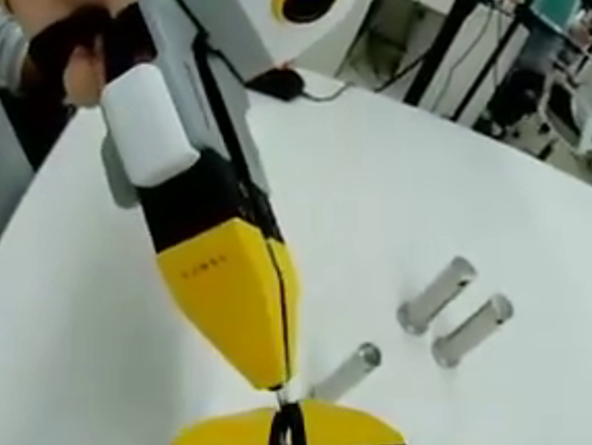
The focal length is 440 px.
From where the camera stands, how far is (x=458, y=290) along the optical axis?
0.26m

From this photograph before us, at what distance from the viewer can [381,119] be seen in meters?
0.49

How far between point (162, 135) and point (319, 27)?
9.4cm

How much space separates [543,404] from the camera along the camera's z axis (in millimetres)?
288

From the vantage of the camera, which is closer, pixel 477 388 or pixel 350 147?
pixel 477 388

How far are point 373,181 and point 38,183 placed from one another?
28.4cm

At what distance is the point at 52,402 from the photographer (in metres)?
0.18

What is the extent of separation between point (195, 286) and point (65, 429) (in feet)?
0.44

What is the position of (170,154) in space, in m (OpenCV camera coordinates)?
(-0.032, -0.017, 0.108)

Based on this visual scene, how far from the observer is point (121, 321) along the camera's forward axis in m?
0.22

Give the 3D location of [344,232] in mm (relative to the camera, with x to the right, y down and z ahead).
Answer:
(38, 8, 339)

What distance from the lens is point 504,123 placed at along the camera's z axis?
2.11 m

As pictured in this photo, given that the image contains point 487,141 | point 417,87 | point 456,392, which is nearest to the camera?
point 456,392

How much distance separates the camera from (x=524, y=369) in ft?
1.01

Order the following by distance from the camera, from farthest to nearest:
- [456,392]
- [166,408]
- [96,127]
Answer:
[96,127] → [456,392] → [166,408]

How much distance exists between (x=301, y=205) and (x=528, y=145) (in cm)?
229.7

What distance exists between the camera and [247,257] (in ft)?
0.36

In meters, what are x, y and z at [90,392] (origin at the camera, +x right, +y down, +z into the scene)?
(-0.102, 0.086, 0.191)

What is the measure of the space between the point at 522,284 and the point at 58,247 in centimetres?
39.2

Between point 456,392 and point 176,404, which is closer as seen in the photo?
point 176,404

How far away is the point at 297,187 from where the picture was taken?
35.4 centimetres

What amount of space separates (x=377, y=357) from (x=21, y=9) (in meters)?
0.22

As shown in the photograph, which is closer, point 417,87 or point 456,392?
point 456,392
